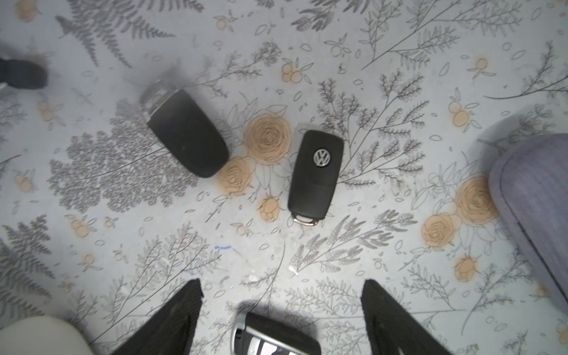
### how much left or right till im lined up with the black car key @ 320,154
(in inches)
1.1 to the right

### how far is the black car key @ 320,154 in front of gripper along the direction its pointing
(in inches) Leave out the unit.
3.1

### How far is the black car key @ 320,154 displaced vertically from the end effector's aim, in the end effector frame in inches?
1.4 up

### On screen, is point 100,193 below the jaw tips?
no

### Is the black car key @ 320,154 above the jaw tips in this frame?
yes

